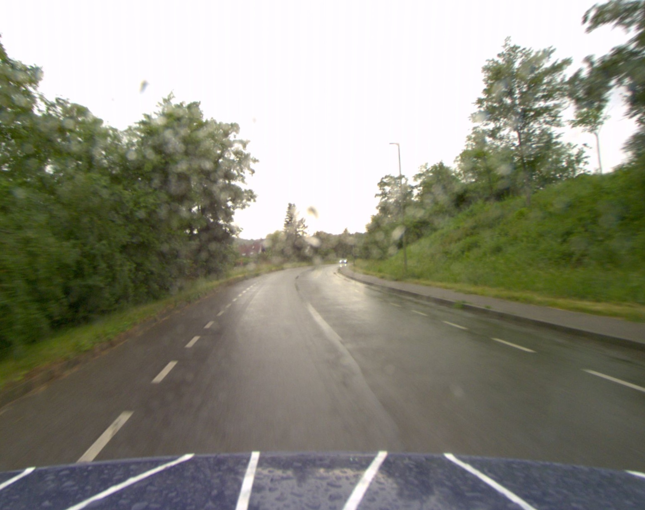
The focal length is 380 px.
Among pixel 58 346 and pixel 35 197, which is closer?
pixel 58 346

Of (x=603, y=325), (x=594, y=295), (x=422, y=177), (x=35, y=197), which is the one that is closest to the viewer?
(x=603, y=325)

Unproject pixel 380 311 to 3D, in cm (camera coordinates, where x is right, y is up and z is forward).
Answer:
(163, -173, 1209)

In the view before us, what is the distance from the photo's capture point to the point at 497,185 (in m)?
30.3

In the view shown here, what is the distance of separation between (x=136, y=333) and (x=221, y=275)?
57.8ft

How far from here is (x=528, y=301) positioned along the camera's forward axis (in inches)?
461

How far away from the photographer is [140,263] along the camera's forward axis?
10790mm

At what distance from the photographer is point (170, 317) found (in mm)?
10549

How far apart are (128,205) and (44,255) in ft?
11.5

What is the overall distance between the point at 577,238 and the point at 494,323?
6.73 meters

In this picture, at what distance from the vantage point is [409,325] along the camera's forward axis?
960 cm

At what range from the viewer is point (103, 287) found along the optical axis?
775 centimetres

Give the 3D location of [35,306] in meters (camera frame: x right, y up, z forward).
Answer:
(-4.92, -0.87, 5.64)

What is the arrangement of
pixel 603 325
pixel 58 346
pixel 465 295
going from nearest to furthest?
pixel 58 346, pixel 603 325, pixel 465 295

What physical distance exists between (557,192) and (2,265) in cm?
2704

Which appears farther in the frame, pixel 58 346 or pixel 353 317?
pixel 353 317

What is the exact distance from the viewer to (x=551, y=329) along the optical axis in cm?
845

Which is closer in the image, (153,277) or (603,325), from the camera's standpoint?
(603,325)

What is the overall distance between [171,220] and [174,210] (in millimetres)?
1917

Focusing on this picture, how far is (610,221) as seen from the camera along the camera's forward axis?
15.5 m

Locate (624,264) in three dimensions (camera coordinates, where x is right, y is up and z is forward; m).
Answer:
(8.00, -0.28, 11.95)

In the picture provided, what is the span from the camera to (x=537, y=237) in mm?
16848

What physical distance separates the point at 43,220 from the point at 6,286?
3.11 m
